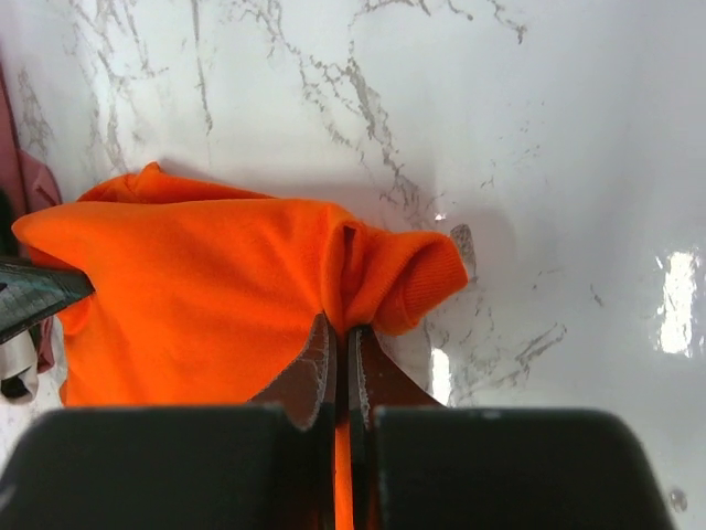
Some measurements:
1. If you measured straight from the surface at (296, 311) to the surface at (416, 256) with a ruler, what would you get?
The distance is about 0.048 meters.
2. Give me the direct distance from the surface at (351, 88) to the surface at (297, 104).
approx 0.024 meters
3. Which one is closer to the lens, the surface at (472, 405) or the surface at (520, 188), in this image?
The surface at (520, 188) is closer.
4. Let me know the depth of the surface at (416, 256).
The depth is 0.134 meters.
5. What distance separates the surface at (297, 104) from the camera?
0.161 meters from the camera.
